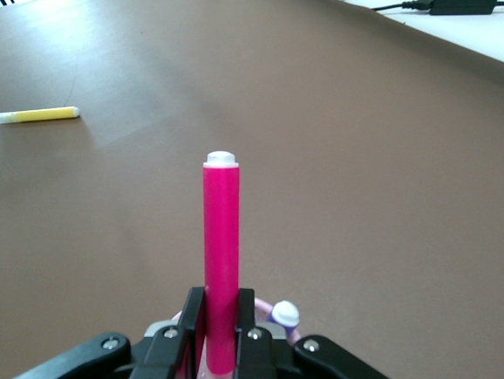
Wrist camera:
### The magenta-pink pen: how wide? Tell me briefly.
Maybe 0.6 in.

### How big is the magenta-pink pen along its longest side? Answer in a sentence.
I make the magenta-pink pen about 3.9 in.

